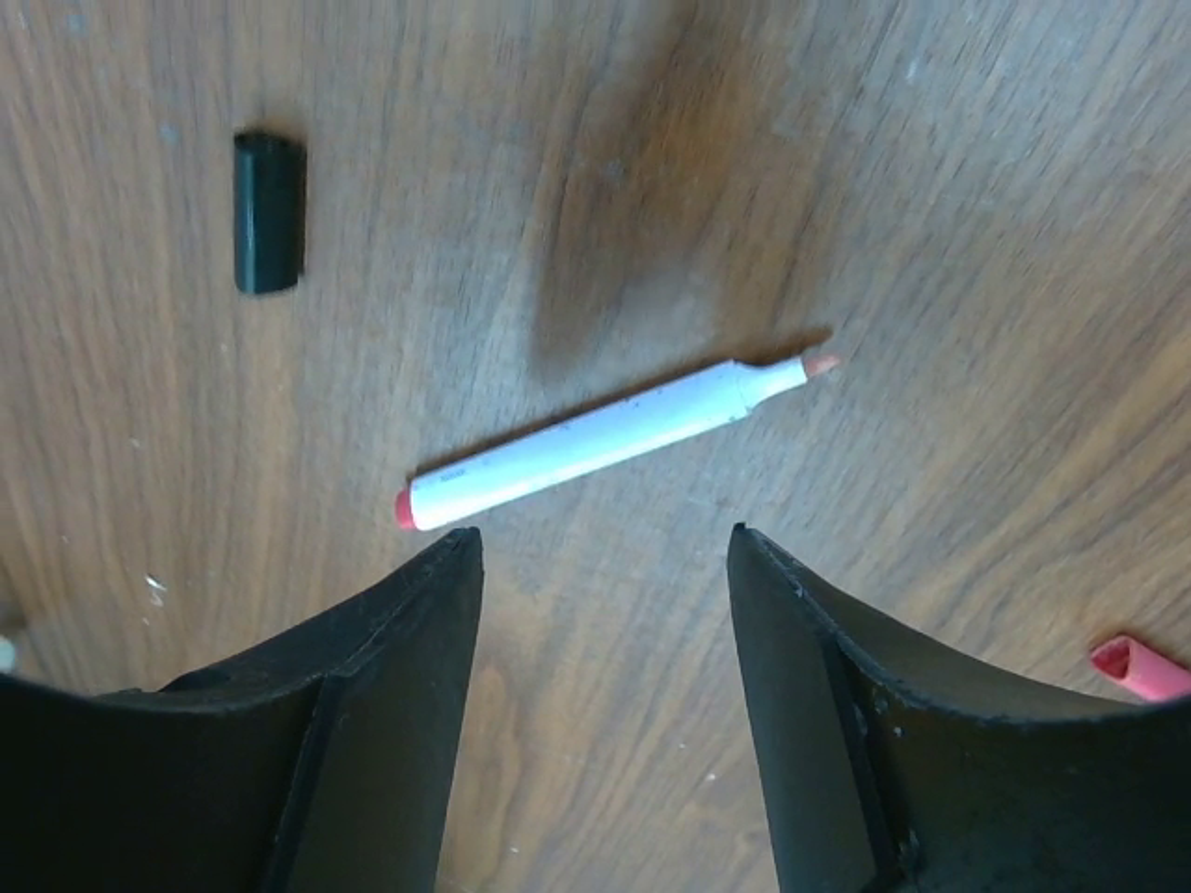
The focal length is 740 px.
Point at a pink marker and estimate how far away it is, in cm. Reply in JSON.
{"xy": [713, 399], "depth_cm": 15.5}
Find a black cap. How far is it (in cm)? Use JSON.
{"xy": [270, 162], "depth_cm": 13.7}
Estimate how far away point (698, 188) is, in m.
0.138
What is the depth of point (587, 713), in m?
0.243
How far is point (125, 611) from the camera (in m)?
0.239
